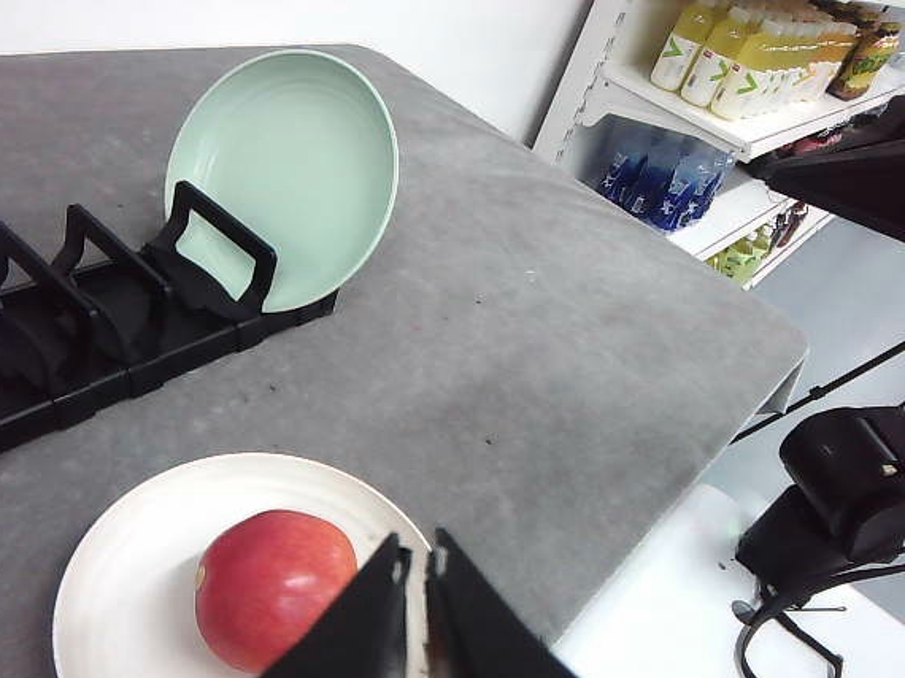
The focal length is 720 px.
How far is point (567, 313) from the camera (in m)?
0.726
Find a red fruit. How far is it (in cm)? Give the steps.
Position in the image: (278, 567)
Edges: (206, 640), (325, 521)
Span in pixels = √((325 - 206)² + (640 - 521)²) = 168 px
True span ≈ 7.8 cm
Depth = focal length × true span / span in pixels = 720 × 7.8 / 168 = 33.4 cm
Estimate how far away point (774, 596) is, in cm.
51.0
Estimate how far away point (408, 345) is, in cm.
61.0
